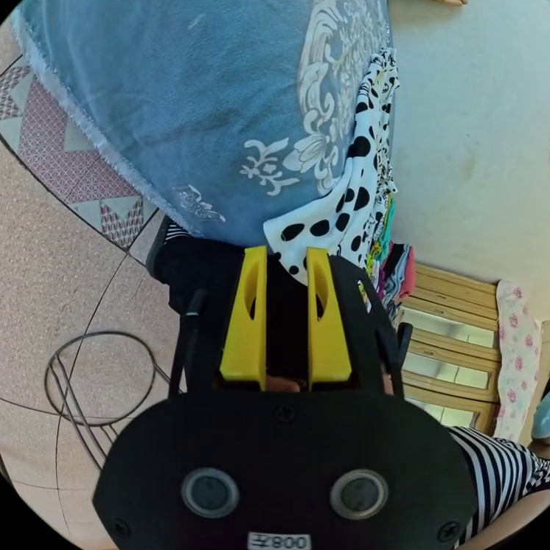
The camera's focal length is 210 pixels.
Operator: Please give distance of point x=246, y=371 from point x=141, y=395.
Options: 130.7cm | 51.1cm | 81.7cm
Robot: 81.7cm
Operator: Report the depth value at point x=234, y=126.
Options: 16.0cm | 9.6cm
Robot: 9.6cm
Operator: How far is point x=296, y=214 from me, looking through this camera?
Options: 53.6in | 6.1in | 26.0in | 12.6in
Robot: 6.1in
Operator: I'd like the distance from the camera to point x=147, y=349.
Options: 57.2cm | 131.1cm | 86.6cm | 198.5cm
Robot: 57.2cm
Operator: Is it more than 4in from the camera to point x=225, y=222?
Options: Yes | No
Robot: Yes
